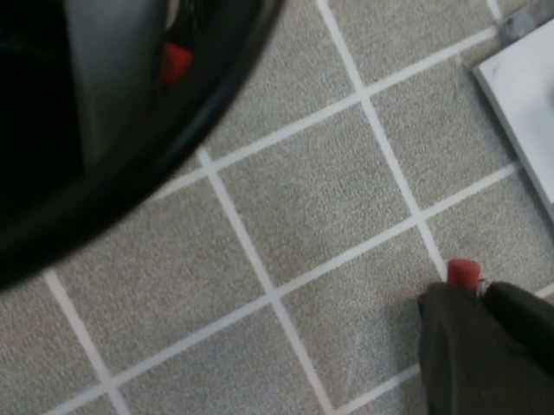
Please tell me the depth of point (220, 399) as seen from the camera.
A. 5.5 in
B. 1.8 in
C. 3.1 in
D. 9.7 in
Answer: A. 5.5 in
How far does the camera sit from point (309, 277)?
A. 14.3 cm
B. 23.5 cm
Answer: A. 14.3 cm
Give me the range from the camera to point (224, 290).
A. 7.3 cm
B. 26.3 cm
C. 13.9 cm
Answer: C. 13.9 cm
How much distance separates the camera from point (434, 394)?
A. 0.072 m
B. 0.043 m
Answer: A. 0.072 m
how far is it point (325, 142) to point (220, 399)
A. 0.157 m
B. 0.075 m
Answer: B. 0.075 m
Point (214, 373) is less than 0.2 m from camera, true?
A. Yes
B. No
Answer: A. Yes
